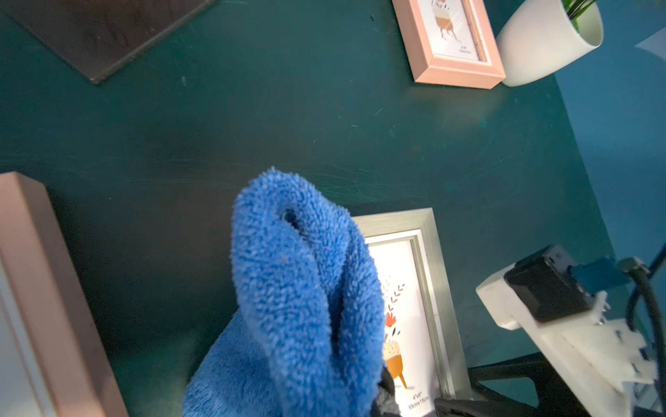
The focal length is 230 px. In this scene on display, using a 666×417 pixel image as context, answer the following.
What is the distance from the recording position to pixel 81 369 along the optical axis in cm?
11.8

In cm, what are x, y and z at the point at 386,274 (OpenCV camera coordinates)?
(5.0, 4.8, 20.6)

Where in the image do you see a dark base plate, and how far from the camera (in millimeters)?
[101,32], 154 millimeters

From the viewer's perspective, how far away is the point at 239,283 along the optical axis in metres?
0.062

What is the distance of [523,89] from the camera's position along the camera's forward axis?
1.119 feet

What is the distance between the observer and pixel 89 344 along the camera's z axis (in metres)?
0.124

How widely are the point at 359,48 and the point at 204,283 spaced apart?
24.8 centimetres

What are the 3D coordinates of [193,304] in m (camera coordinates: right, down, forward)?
(-0.089, 0.054, 0.151)

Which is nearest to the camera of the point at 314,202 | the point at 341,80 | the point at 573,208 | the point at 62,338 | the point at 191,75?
the point at 314,202

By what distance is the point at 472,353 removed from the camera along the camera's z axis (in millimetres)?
235

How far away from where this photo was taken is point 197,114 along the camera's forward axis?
0.566 feet

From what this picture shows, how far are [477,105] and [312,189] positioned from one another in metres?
0.323

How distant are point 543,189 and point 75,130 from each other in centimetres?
48.9

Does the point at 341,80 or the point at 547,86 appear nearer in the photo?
the point at 341,80

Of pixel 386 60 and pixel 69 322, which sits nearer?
pixel 69 322

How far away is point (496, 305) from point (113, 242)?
0.790ft

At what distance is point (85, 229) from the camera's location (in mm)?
137

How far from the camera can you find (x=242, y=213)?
0.211ft

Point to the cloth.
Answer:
[299, 289]
